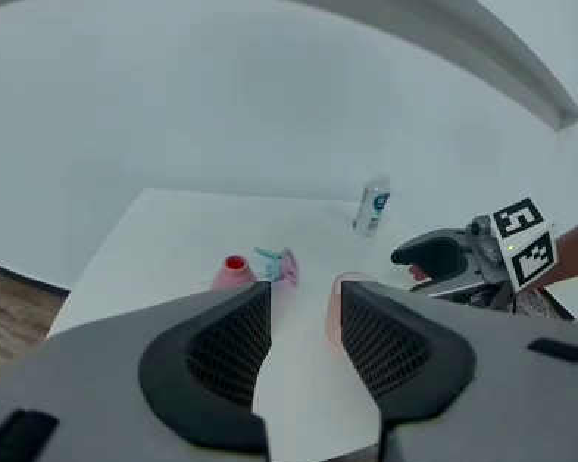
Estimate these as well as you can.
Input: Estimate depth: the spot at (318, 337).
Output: 34.6 centimetres
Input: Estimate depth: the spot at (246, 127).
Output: 57.6 centimetres
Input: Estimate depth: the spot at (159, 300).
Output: 34.7 centimetres
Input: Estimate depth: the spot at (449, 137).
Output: 66.7 centimetres
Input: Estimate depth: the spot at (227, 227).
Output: 52.5 centimetres
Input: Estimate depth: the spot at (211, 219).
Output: 53.7 centimetres
